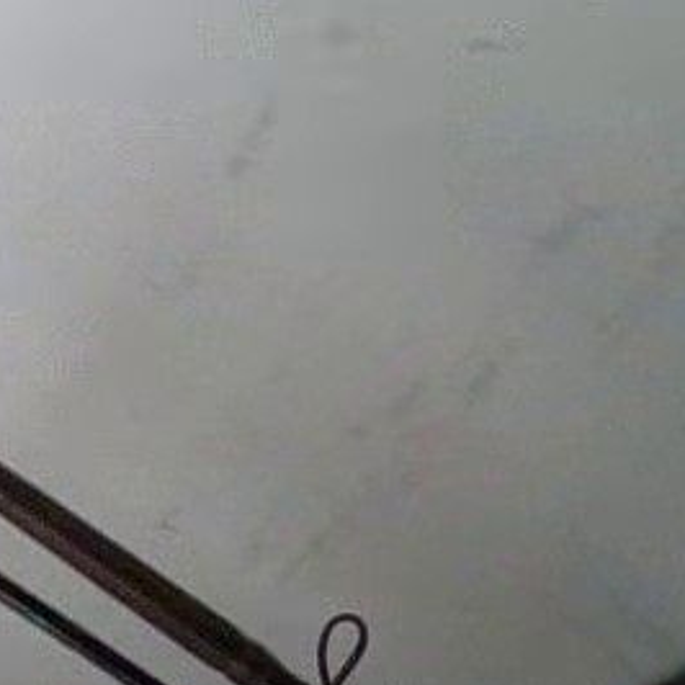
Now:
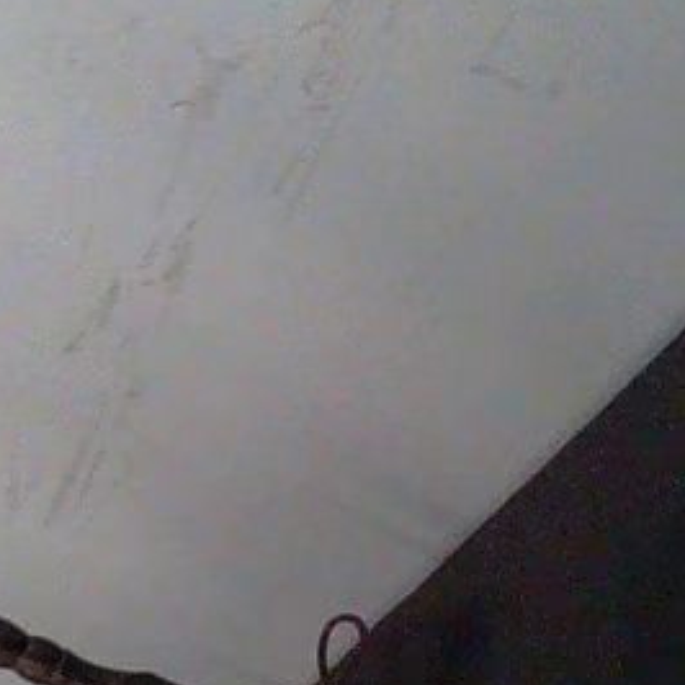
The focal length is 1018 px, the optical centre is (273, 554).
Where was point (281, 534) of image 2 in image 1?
[504, 631]
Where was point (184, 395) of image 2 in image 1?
[452, 491]
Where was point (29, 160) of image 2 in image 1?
[375, 263]
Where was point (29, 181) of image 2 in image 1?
[369, 281]
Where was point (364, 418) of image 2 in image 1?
[619, 541]
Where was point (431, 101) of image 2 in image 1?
out of view
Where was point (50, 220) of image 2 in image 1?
[377, 317]
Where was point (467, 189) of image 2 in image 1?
out of view
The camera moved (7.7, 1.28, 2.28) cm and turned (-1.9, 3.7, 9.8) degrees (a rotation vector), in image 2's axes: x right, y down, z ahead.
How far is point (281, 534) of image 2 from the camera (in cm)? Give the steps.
Same point in image 1: (504, 631)
Lens distortion: small
Without the rotation = (504, 631) rotated by (1.9, -3.7, -9.8) degrees = (443, 562)
Disparity in x = 443 - 281 = 162 px
Pixels from centre = 443 - 273 = 170 px
Depth = (focal length × move right - pixels from centre × move ahead) / disparity = (1018 × 7.7 - 170 × 2.28) / 162 = (7838.6 - 387.6) / 162 = 7451 / 162 = 46.0 cm
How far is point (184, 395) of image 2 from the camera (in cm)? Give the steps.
Same point in image 1: (452, 491)
Lens distortion: small
Without the rotation = (452, 491) rotated by (1.9, -3.7, -9.8) degrees = (370, 434)
Disparity in x = 370 - 184 = 186 px
Pixels from centre = 370 - 273 = 97 px
Depth = (focal length × move right - pixels from centre × move ahead) / disparity = (1018 × 7.7 - 97 × 2.28) / 186 = (7838.6 - 221.16) / 186 = 7617.44 / 186 = 41.0 cm
